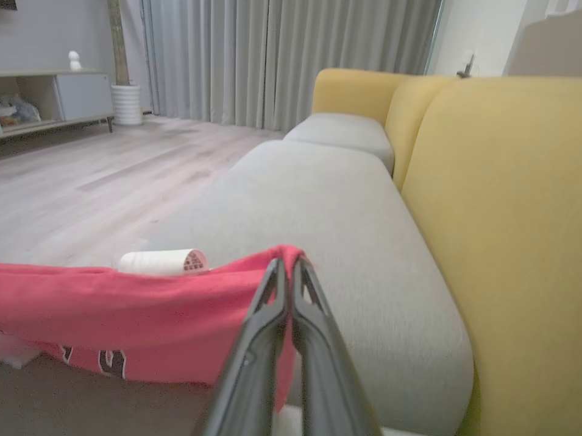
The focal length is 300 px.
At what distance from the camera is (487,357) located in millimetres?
394

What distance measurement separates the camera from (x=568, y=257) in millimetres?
307

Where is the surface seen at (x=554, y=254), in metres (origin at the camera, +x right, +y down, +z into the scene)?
(0.295, 0.040, 0.329)

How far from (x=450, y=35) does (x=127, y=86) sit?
8.727 ft

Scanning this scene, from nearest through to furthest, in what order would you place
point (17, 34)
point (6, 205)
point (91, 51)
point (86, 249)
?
point (86, 249) < point (6, 205) < point (17, 34) < point (91, 51)

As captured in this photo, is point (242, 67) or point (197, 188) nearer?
point (197, 188)

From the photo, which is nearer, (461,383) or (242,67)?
(461,383)

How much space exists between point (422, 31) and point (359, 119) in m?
1.404

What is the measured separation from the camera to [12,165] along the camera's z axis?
1733mm

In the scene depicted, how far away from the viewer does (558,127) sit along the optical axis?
0.392 meters

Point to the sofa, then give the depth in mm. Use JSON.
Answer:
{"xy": [323, 200], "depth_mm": 697}

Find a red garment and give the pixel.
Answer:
(79, 309)

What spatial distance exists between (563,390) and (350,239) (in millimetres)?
348

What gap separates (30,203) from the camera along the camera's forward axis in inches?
52.34

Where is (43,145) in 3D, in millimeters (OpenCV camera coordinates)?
(-1769, -518, 2120)

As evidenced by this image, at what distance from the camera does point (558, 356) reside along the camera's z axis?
29.5cm

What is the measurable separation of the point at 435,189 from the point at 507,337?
0.513m

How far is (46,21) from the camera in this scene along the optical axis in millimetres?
2211

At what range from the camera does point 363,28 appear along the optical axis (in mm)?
2858
